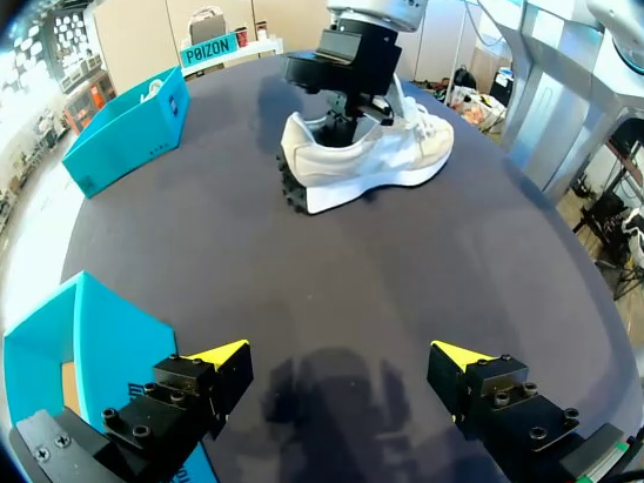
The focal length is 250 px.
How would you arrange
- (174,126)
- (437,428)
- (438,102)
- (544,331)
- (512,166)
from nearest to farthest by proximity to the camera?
(437,428) → (544,331) → (512,166) → (174,126) → (438,102)

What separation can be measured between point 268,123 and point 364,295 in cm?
40.3

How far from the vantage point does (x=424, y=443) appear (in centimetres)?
16.2

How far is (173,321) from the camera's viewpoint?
0.248 metres

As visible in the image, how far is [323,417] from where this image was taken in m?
0.188

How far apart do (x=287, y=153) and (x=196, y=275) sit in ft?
0.600

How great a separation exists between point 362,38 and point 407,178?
202 millimetres

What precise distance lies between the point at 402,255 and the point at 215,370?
246mm

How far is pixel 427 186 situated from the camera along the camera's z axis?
34.2cm

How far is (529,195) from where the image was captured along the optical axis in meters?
0.329

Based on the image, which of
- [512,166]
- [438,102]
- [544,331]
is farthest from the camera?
[438,102]

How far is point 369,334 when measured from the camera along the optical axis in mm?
232

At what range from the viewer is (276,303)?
0.256 m

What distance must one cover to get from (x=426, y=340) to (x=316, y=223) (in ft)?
0.618

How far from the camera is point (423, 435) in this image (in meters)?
0.167

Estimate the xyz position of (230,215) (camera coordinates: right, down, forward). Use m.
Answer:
(-0.128, -0.037, 0.331)

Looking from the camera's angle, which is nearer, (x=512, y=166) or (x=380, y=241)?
(x=380, y=241)

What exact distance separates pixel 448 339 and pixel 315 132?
28.7cm

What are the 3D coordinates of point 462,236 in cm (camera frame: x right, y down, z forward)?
(18.3, -0.8, 28.8)

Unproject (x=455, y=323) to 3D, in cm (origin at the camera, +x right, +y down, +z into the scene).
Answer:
(14.2, 8.8, 22.8)

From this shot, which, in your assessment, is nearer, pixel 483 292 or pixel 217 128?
pixel 483 292

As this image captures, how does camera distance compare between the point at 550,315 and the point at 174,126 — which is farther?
the point at 174,126

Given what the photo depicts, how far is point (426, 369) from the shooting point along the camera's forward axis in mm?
204
